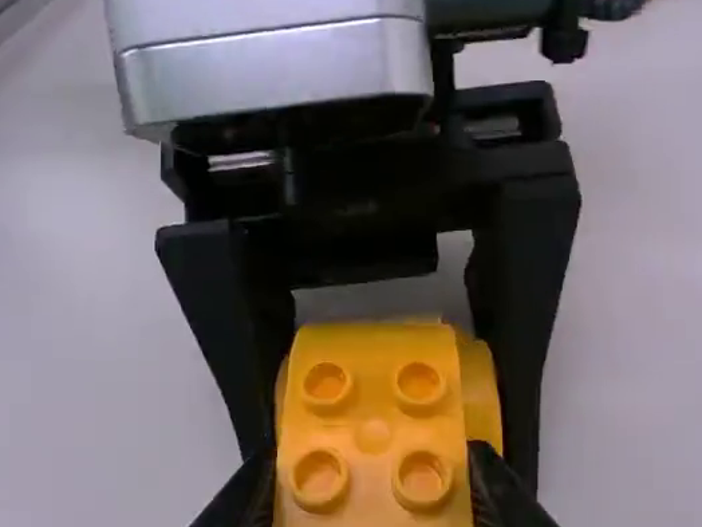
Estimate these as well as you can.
How far from the camera would you say the point at [397, 486] is? Measure in cm.
Answer:
8.4
Does the point at [127, 327] appear deeper in the image than the point at [395, 460]? (Y/N)
Answer:
Y.
I want to know how far the point at [170, 474] is from the point at [271, 52]. Measure in cm.
Answer:
13.1
What's the additional depth of the point at [63, 350] compared with the point at [271, 52]? Measure in cm.
Answer:
12.5
